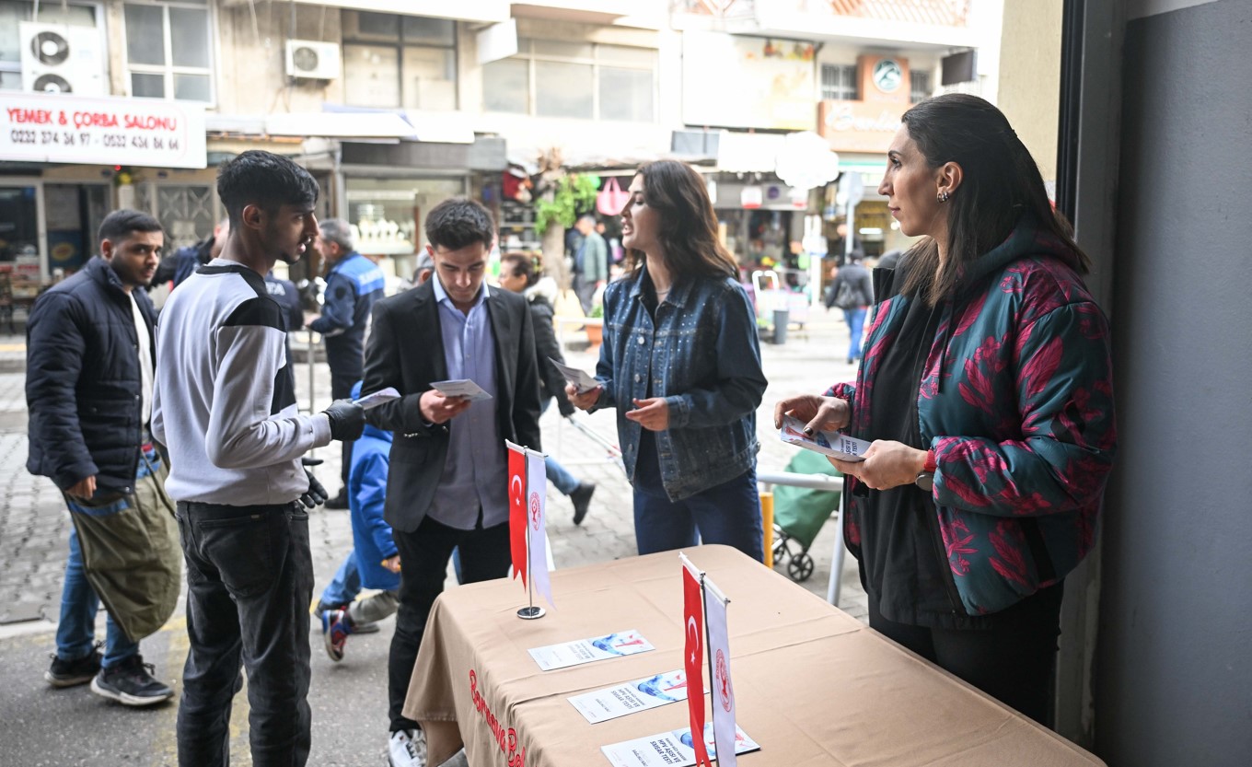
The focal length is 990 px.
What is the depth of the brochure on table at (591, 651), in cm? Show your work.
Edge pixels: (534, 661), (647, 639)
Physical span ≈ 25.4 cm
Span in the image = √((647 - 534)² + (661 - 639)²) = 115 px
Depth = focal length · physical span / span in the image = 990 · 25.4 / 115 = 218.7 cm
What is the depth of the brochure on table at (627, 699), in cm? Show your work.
Edge pixels: (576, 709), (686, 681)
Physical span ≈ 22.4 cm
Span in the image = √((686 - 576)² + (709 - 681)²) = 114 px
Depth = focal length · physical span / span in the image = 990 · 22.4 / 114 = 194.5 cm
